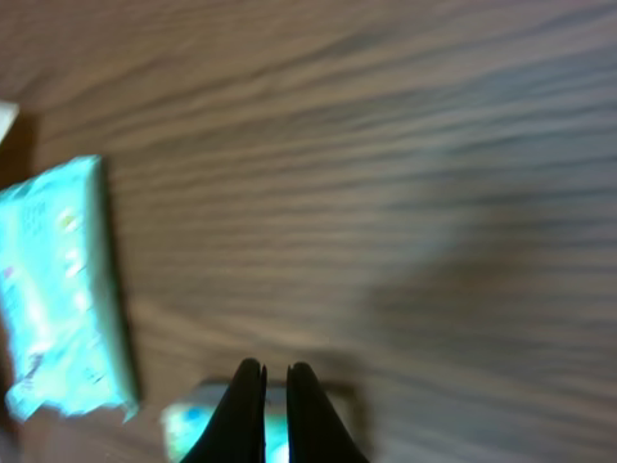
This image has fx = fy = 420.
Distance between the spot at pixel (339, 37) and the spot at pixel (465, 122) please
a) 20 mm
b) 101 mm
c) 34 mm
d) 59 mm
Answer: d
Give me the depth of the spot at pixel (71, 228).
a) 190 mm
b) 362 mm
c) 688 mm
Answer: a
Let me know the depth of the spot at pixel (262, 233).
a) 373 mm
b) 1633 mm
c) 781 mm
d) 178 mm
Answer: d
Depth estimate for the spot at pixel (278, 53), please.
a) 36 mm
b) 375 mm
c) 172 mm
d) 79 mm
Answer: c
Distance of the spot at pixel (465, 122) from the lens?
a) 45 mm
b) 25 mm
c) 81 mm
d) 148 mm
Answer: d
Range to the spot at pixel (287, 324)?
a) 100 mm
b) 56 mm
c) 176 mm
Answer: c
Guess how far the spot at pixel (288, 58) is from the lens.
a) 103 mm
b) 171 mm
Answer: b
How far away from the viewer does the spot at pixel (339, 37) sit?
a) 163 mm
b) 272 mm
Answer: a
